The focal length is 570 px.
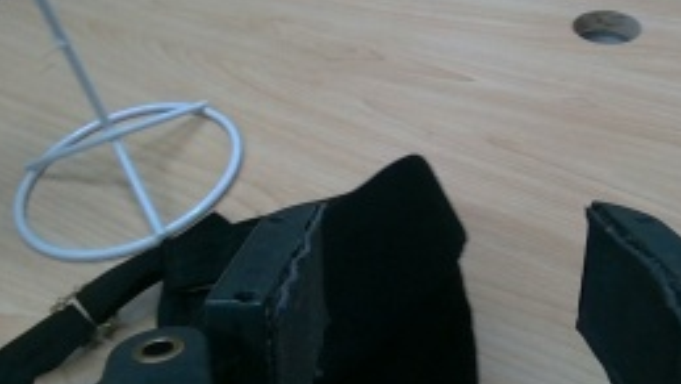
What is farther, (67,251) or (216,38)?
(216,38)

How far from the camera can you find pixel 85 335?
0.272m

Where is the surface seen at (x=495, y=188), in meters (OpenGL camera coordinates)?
(0.086, 0.002, -0.310)

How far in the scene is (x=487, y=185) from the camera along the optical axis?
31.2 cm

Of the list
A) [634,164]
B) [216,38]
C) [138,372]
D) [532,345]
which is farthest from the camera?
[216,38]

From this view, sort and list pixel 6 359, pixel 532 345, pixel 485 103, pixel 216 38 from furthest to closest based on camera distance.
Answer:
pixel 216 38 > pixel 485 103 > pixel 6 359 > pixel 532 345

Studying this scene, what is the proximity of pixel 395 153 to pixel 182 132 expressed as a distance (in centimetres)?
14.7

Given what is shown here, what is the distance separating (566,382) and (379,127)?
0.643 feet

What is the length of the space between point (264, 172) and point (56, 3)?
35.7 cm

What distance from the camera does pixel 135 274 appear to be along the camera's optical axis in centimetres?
27.3

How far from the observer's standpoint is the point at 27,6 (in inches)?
22.95

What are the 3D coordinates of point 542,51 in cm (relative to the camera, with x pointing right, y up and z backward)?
(14.5, 10.1, -39.7)

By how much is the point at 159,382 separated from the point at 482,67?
36.8 centimetres

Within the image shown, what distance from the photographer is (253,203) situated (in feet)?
1.093

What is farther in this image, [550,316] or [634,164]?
[634,164]

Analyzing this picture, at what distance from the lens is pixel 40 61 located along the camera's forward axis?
49.7 cm

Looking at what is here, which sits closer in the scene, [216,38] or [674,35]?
[674,35]

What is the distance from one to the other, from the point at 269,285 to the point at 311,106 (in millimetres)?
323

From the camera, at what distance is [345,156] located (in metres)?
0.350

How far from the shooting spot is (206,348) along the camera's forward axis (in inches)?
2.77

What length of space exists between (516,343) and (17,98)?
408 mm

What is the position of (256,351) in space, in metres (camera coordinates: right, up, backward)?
(-0.010, -0.020, -0.074)

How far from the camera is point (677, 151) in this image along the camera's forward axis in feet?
1.009
